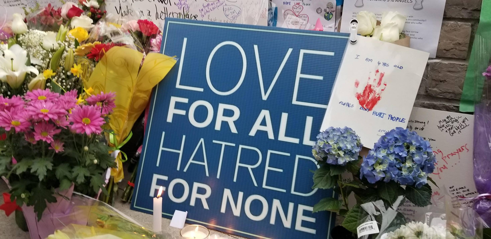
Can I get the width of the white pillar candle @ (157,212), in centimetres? ~2.1cm
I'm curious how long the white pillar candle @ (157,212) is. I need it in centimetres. ~11.5cm
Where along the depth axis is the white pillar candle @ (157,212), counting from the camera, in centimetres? ~106.1cm
